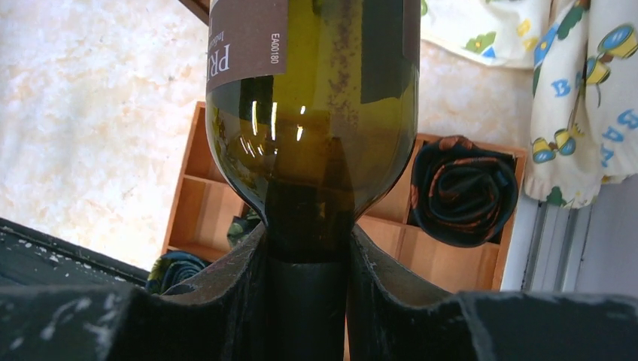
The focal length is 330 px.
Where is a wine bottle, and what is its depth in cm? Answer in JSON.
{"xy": [313, 59], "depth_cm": 9.2}
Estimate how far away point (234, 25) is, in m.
0.098
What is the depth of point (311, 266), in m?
0.092
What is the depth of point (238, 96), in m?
0.098
